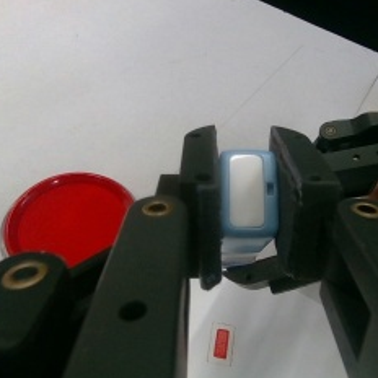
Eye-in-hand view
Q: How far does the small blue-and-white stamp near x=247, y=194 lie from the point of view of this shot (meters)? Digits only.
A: 0.099
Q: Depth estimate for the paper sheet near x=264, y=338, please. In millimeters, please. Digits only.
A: 198
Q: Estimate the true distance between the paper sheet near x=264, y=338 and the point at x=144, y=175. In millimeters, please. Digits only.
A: 136
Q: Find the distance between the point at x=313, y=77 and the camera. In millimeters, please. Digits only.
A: 365
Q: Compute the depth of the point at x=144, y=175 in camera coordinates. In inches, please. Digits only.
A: 10.2
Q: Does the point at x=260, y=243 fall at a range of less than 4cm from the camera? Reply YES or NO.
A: NO
